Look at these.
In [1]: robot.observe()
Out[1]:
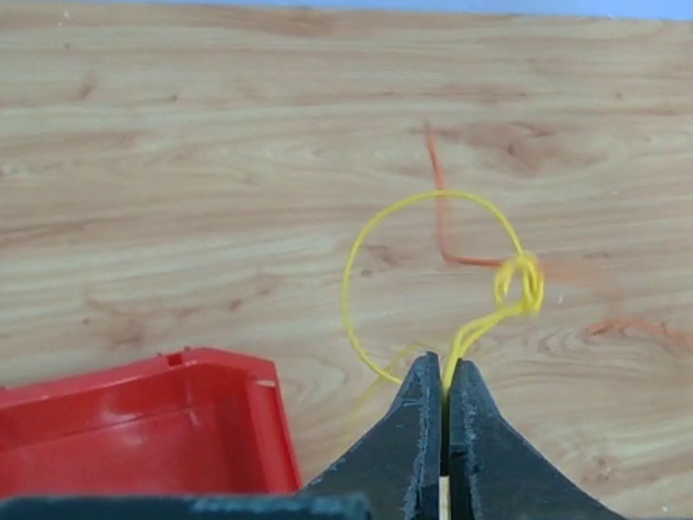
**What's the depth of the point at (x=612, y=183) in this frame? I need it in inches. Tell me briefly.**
22.8 inches or so.

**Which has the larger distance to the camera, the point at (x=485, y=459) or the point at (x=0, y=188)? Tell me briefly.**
The point at (x=0, y=188) is deeper.

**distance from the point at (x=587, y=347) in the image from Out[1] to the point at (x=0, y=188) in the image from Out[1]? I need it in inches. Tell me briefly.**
16.9 inches

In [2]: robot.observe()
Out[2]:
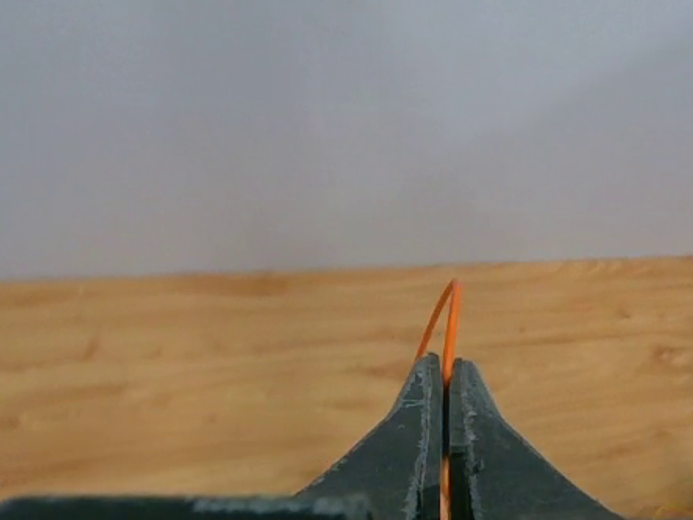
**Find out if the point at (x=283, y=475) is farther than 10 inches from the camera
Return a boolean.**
True

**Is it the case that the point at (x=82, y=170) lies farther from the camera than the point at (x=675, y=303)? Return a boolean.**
False

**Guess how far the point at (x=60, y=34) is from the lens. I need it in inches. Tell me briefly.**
Depth: 20.0 inches.

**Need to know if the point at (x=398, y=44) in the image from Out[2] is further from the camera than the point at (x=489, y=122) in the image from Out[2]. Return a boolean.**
False

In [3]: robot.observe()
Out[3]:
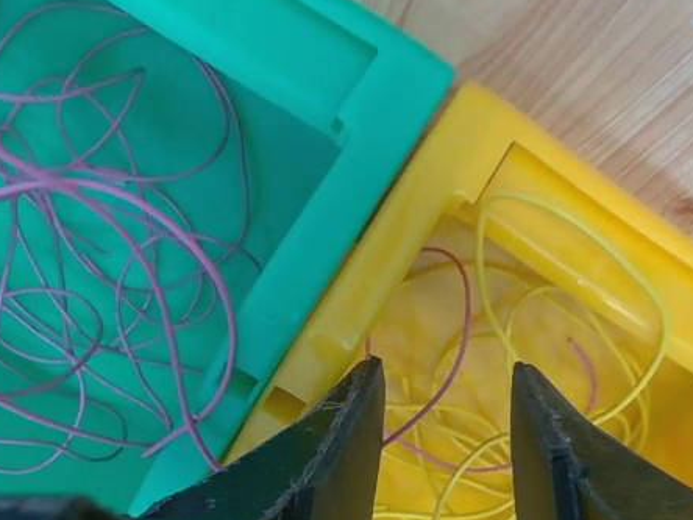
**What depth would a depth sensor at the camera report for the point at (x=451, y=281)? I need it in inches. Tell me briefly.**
The depth is 7.7 inches.

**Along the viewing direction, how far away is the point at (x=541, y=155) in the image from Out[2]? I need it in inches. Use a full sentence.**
The point at (x=541, y=155) in the image from Out[2] sits about 26.9 inches away.

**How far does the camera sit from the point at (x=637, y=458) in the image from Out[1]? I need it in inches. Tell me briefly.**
I'd say 18.5 inches.

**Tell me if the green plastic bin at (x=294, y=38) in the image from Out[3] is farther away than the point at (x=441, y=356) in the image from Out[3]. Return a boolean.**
False

